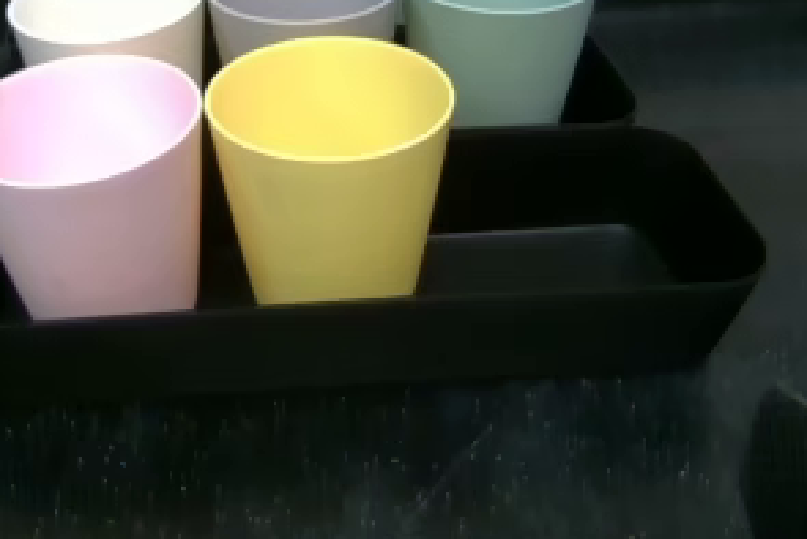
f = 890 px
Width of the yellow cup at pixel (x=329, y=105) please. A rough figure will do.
7 cm

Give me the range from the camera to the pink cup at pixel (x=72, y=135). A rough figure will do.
31 cm

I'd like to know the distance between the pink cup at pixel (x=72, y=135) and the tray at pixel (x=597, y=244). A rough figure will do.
21 cm

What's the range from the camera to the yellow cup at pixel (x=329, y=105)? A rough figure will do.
32 cm

